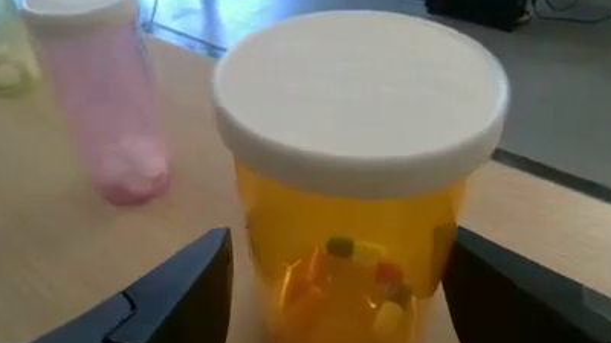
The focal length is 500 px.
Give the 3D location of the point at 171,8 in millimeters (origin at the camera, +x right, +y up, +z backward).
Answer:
(-716, 877, -2638)

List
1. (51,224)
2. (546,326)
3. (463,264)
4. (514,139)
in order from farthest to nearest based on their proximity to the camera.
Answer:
(514,139), (51,224), (463,264), (546,326)

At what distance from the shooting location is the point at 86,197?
0.507ft

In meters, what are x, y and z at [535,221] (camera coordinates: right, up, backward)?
(0.066, -0.014, -0.144)

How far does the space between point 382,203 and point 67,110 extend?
0.100m

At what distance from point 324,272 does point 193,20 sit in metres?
2.629

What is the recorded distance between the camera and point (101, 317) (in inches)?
2.62

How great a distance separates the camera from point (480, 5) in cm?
246.6

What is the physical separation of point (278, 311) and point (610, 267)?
0.091 meters

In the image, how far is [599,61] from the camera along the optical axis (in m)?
2.182

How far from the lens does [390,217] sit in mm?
71

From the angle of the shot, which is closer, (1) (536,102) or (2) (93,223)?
(2) (93,223)

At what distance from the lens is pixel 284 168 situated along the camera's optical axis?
0.218 feet

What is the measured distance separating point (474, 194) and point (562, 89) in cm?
214.9

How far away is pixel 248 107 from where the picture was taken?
0.071m

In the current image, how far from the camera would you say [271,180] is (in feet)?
0.230
